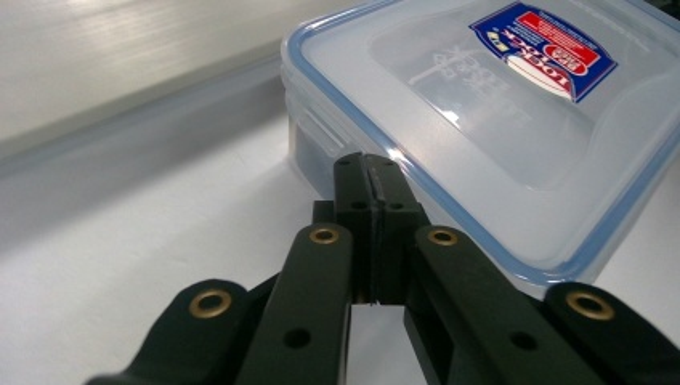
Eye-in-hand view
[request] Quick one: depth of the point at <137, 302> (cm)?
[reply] About 13.2 cm from the camera.
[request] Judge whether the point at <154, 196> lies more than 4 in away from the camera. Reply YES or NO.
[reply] YES.
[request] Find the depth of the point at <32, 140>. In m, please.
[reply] Roughly 0.149 m from the viewpoint.
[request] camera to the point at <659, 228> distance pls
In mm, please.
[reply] The camera is 202 mm from the point at <659, 228>.
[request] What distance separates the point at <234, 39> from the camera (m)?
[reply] 0.199 m, roughly.
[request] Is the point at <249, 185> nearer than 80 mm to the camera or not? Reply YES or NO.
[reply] NO.
